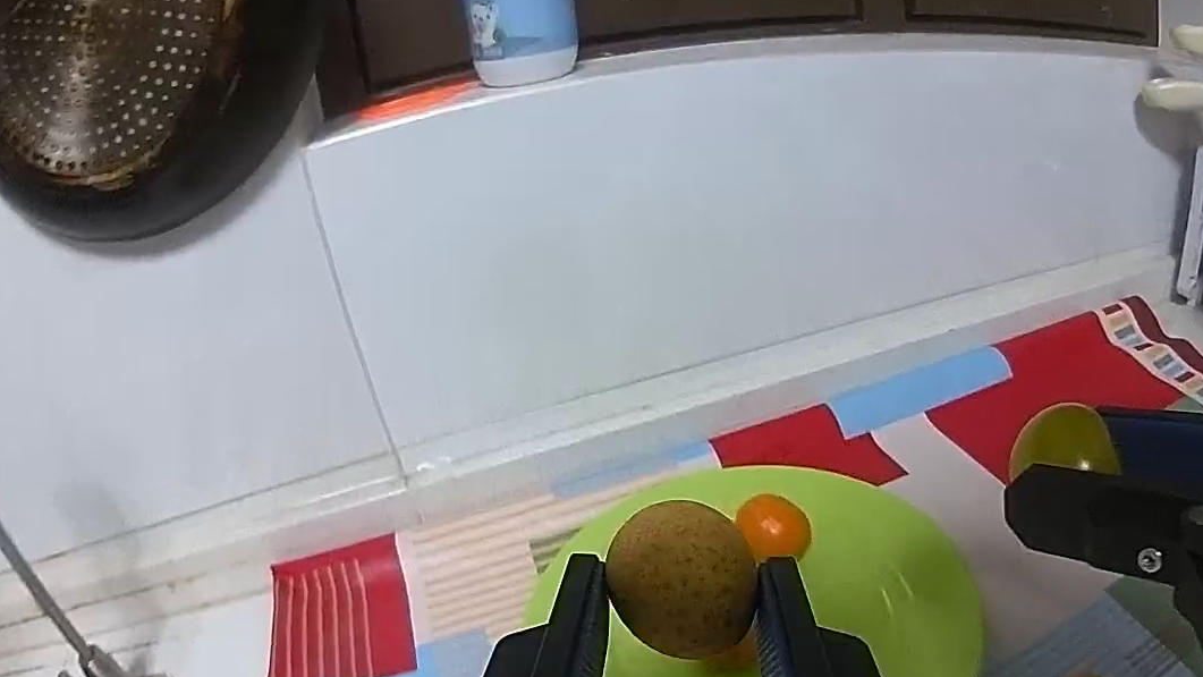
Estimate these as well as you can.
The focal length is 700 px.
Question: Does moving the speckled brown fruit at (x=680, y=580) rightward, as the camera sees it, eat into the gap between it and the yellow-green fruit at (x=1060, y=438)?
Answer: yes

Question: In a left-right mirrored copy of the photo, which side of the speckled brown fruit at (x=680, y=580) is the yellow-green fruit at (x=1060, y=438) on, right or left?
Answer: left

